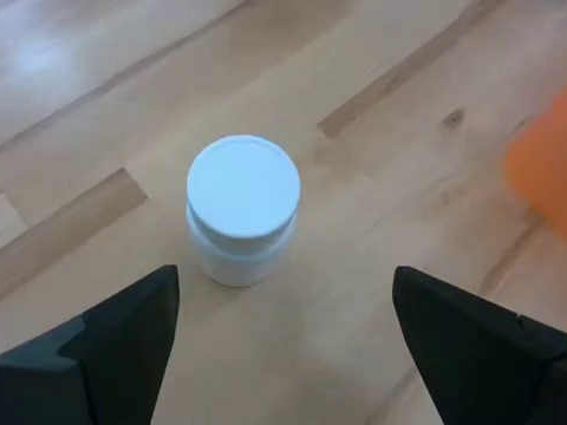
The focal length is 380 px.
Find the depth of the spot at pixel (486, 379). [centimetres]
7.3

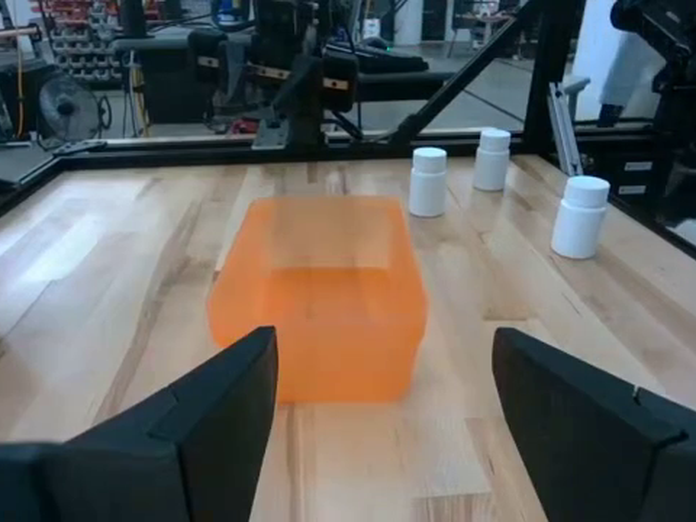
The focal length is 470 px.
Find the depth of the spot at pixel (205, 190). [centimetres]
62.2

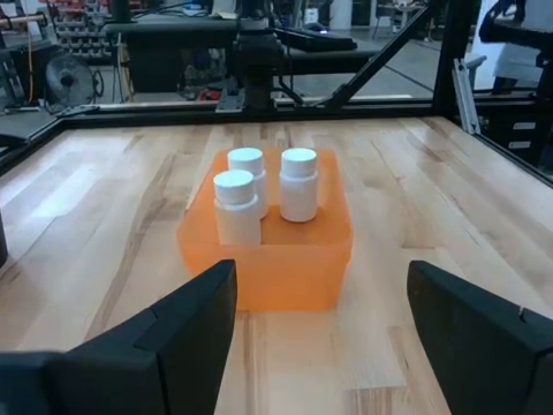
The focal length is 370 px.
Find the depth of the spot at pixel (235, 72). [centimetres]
67.2

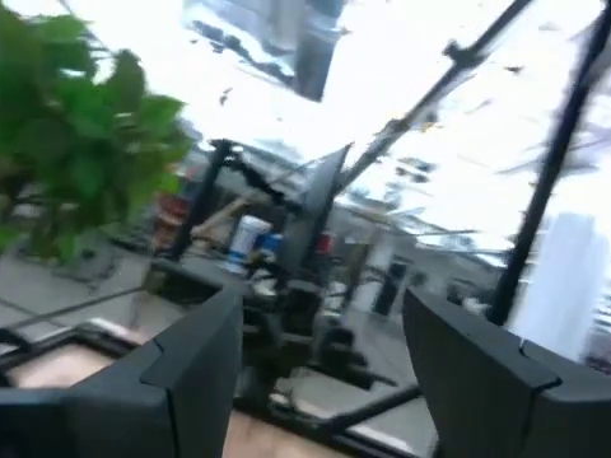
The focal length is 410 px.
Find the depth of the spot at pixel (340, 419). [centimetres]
81.4

